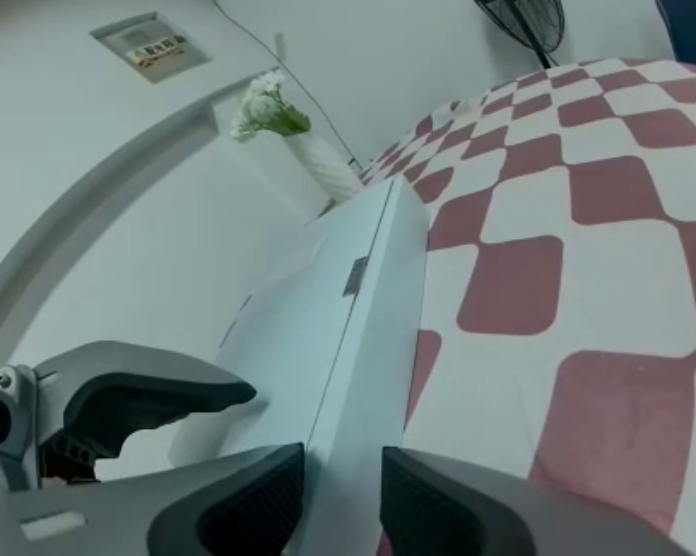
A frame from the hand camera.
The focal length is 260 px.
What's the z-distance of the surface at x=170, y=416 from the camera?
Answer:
12.0 cm
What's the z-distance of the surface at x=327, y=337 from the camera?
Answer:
15.5 cm
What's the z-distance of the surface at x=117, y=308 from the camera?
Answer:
76.9 cm
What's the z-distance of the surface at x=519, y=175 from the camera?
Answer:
22.9 cm
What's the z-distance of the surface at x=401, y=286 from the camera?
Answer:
19.3 cm
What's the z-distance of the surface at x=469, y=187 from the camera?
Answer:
28.0 cm
